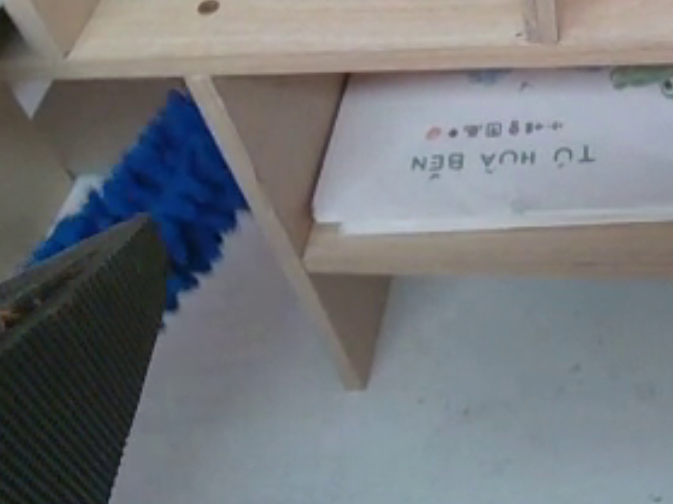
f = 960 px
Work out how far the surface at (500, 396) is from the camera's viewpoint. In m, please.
0.513
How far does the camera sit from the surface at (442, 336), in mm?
545
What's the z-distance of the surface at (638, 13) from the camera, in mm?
300
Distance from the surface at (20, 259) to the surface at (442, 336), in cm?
28.9
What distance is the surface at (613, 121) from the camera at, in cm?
41.8
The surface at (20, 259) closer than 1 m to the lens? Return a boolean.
true
